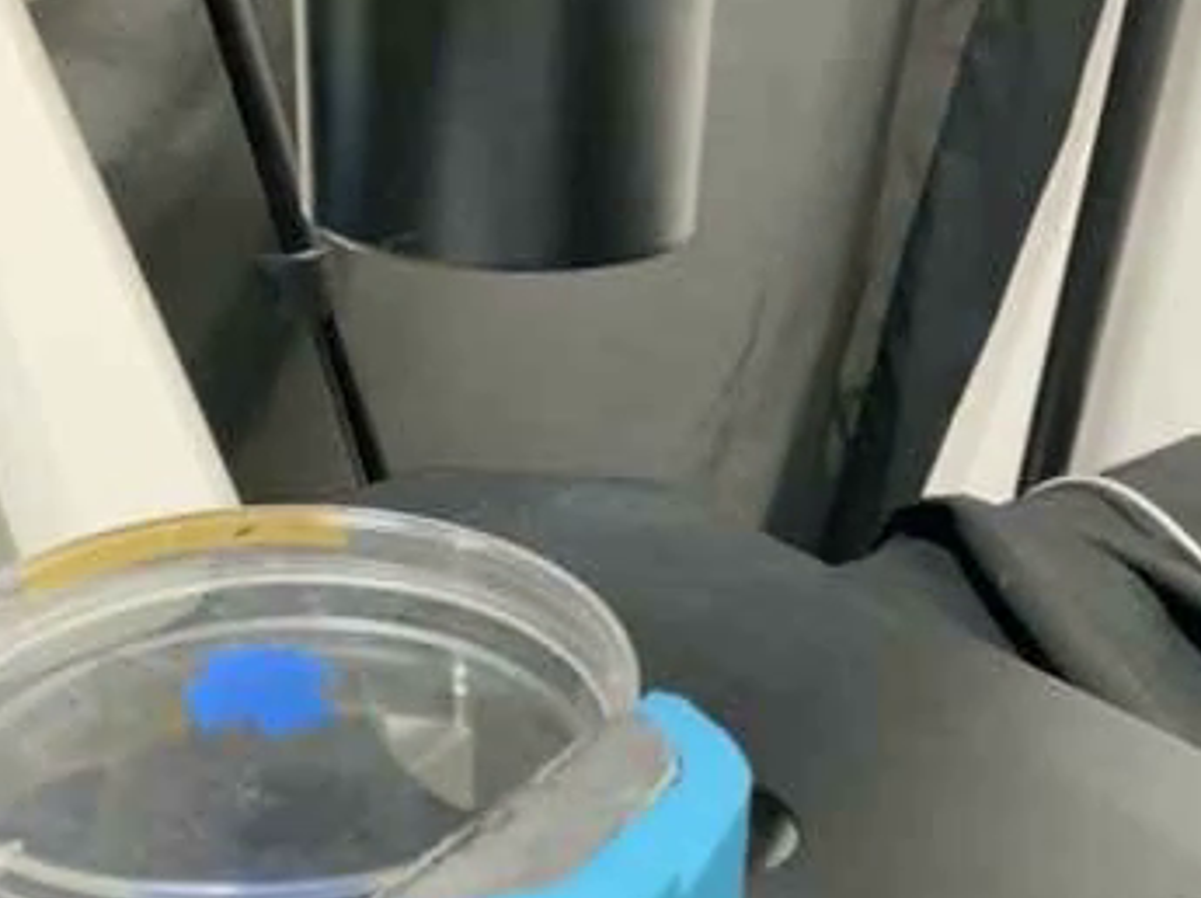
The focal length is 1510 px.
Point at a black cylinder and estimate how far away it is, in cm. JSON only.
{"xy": [516, 33], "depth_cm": 14.8}
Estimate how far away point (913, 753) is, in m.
0.22
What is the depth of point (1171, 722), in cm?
56.2
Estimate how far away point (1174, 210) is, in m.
0.84
